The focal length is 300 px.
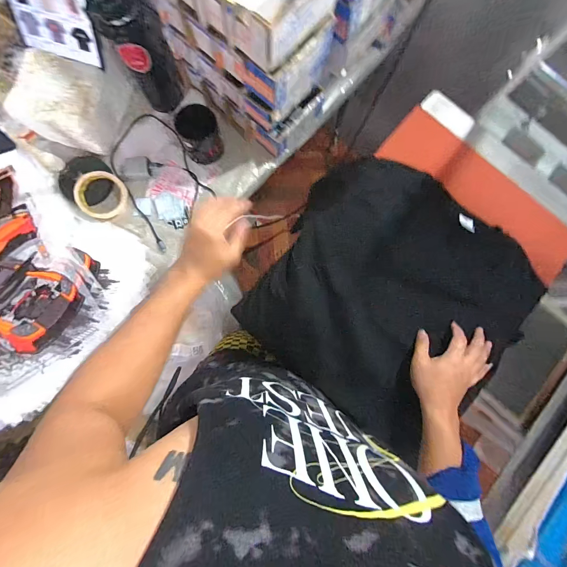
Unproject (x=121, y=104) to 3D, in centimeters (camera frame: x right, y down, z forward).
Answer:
(-37.2, -41.7, 70.7)

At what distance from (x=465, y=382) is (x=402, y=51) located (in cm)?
80.5

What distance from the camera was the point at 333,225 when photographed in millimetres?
550

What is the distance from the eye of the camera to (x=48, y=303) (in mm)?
672

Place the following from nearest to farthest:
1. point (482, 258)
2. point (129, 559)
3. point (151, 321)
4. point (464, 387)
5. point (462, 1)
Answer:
point (129, 559) < point (151, 321) < point (464, 387) < point (482, 258) < point (462, 1)

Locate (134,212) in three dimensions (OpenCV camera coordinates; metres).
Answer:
(-0.336, -0.164, 0.711)

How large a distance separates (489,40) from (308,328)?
756 millimetres

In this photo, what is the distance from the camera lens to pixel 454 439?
1.437ft

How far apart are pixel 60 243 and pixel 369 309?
65.8 cm

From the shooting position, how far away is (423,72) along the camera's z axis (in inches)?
29.74

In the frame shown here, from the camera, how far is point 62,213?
2.262 feet

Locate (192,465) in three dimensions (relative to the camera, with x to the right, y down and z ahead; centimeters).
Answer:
(-5.8, 11.8, 21.0)

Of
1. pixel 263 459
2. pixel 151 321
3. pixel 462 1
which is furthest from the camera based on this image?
pixel 462 1

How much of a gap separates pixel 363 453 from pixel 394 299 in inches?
12.32

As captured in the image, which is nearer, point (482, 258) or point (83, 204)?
point (482, 258)

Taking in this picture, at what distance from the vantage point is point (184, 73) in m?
0.677

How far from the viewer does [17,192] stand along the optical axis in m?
0.699

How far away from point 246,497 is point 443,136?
2.144ft

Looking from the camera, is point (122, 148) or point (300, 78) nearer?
point (300, 78)

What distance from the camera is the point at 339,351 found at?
551 mm

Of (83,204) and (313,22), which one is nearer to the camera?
(313,22)

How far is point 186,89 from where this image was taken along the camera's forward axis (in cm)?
70.6

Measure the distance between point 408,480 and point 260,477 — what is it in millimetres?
156
